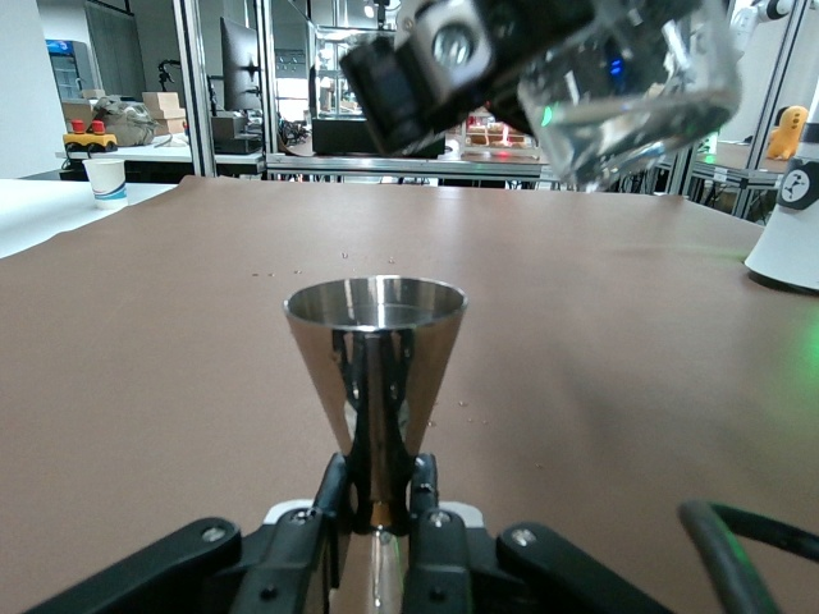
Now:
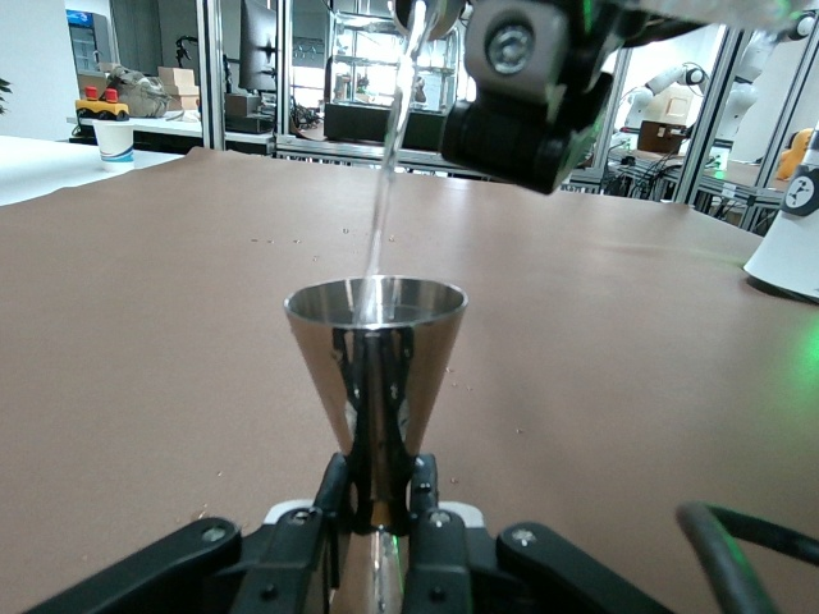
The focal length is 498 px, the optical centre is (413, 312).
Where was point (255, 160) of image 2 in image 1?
[247, 185]
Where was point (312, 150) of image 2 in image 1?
[302, 166]
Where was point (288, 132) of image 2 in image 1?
[277, 150]
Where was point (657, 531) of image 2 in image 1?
[686, 567]
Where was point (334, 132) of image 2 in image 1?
[323, 147]
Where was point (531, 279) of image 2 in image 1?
[534, 293]
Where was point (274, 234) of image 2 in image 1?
[274, 266]
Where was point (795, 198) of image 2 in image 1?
[791, 192]
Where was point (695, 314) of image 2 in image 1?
[701, 318]
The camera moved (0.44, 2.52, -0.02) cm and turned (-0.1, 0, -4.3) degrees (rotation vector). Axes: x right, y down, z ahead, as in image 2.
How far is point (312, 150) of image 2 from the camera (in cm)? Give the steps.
Same point in image 1: (302, 166)
Lens distortion: small
Corrected for the turn = (302, 166) rotated by (0.1, 0, 4.3) degrees = (313, 157)
Shift in y = 157 - 150 = 7 px, too small to triangulate
Estimated depth ≈ 169.6 cm
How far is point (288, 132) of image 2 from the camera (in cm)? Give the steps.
Same point in image 1: (277, 150)
Lens distortion: small
Corrected for the turn = (277, 150) rotated by (0.1, 0, 4.3) degrees = (289, 139)
Shift in y = 139 - 132 = 7 px, too small to triangulate
Estimated depth ≈ 176.6 cm
